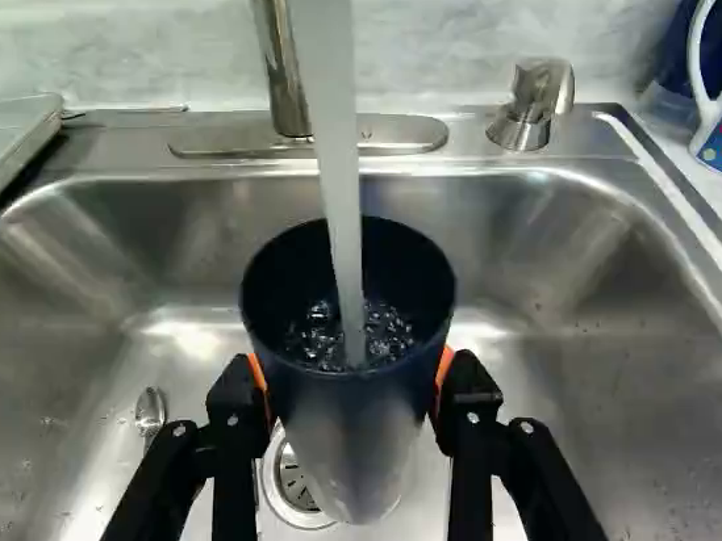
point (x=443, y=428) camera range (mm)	131
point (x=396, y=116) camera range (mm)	314
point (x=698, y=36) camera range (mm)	235
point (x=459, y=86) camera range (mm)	342
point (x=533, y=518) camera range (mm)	100
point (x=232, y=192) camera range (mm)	293
